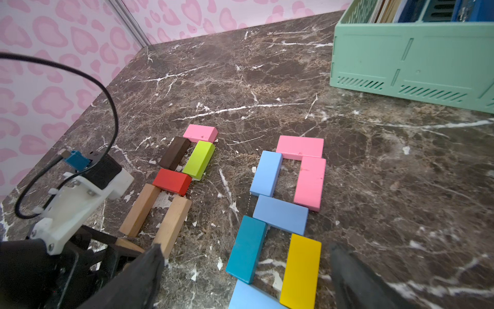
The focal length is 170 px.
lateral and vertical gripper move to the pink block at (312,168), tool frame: right by 0.084 meters / down by 0.023 meters
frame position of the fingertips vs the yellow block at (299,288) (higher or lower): higher
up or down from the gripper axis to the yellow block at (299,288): down
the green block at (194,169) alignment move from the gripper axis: left by 0.083 meters / down by 0.056 meters
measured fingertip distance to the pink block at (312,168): 0.154 meters
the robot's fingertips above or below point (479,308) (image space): above
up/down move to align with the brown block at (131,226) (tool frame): down by 0.120 meters
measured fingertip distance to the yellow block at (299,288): 0.109 meters
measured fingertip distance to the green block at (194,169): 0.204 meters
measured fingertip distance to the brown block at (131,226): 0.245 meters
